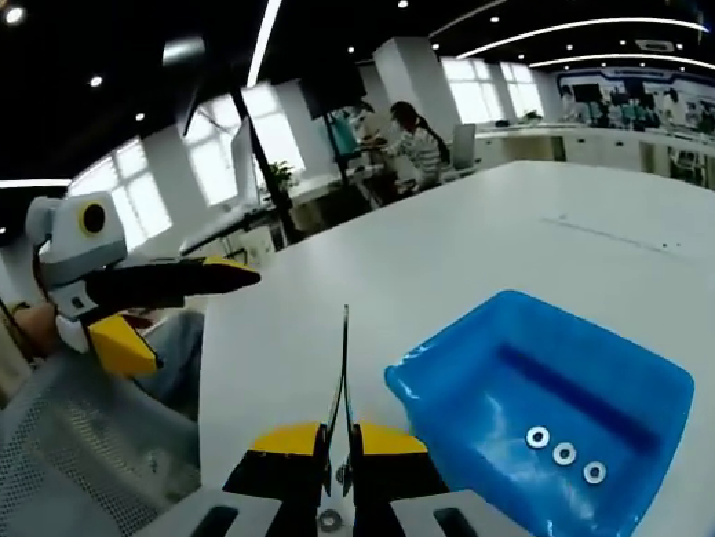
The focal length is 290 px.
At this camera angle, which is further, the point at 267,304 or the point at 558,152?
the point at 558,152

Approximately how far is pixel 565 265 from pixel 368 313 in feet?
0.837

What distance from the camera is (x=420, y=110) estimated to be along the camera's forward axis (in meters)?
3.418

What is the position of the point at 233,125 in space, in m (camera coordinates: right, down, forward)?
(-1.781, -2.139, 3.639)

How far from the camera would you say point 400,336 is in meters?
0.279

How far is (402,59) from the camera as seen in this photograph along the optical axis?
10.243 ft

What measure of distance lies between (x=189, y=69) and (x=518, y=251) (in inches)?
33.26

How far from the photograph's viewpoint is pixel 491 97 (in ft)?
15.629

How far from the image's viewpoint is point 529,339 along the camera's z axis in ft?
0.614

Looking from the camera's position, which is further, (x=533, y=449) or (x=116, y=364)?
(x=533, y=449)

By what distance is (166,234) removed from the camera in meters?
3.576

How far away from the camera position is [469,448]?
0.106 meters

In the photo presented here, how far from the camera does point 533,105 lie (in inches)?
196.59

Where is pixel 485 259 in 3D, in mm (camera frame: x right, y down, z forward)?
(173, -13, 365)

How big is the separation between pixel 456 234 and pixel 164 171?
435.3 cm

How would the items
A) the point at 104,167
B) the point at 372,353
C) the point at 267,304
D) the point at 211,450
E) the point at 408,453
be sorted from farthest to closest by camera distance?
1. the point at 104,167
2. the point at 267,304
3. the point at 372,353
4. the point at 211,450
5. the point at 408,453

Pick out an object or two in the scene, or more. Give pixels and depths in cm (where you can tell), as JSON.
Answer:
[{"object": "tweezers", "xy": [345, 372]}, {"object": "blue container", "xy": [442, 397], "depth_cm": 18.6}]

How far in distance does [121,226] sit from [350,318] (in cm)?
25.8
